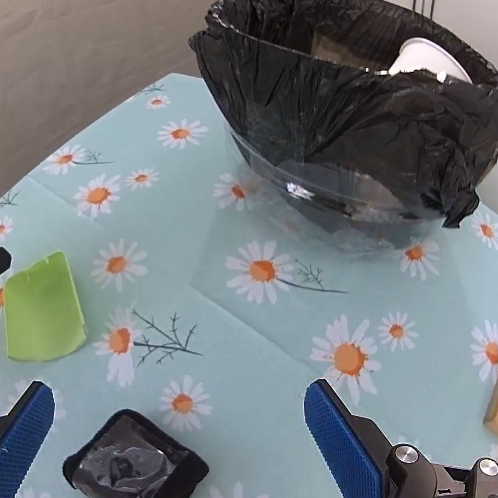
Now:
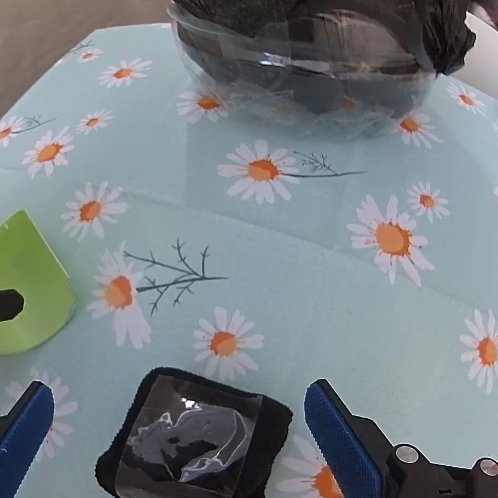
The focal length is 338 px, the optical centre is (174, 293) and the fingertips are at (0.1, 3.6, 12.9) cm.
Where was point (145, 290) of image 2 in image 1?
[139, 345]
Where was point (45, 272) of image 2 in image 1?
[67, 306]
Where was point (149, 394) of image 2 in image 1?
[113, 426]
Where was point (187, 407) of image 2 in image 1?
[135, 443]
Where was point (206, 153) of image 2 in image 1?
[222, 241]
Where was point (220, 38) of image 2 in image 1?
[252, 154]
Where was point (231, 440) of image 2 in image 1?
[153, 474]
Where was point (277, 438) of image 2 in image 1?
[189, 483]
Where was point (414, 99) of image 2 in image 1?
[413, 240]
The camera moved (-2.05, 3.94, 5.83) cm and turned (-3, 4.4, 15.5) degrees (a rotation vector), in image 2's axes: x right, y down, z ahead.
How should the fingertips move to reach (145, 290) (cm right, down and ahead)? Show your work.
In image 1: (139, 345)
Lens distortion: small
With the camera's turn undone = (139, 345) rotated by (3, -4.4, -15.5) degrees = (126, 339)
Shift in y = 339 - 290 = 49 px
Pixels from centre = 339 - 293 = 46 px
Depth = (focal length × move down - pixels from centre × move ahead) / shift = (338 × 3.94 - 46 × 5.83) / 49 = (1331.72 - 268.18) / 49 = 1063.54 / 49 = 21.7 cm
Right of the camera = (x - centre x) × depth / focal length = (145 - 174) × 21.7 / 338 = -1.9 cm
Down from the camera = (y - centre y) × depth / focal length = (290 - 293) × 21.7 / 338 = -0.2 cm
From the fingertips = (right, down, depth) - fingertips = (-1.9, -0.2, 21.7) - (0.1, 3.6, 12.9) = (-2.0, -3.8, 8.8) cm
Between the fingers? no
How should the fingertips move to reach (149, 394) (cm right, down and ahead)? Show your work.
In image 1: (113, 426)
Lens distortion: too large to triangulate
Depth ≈ 14.3 cm
Right of the camera ≈ -1.1 cm
Down from the camera ≈ 4.5 cm
From the fingertips = (right, down, depth) - fingertips = (-1.1, 4.5, 14.3) - (0.1, 3.6, 12.9) = (-1.2, 0.9, 1.4) cm
Between the fingers? maybe
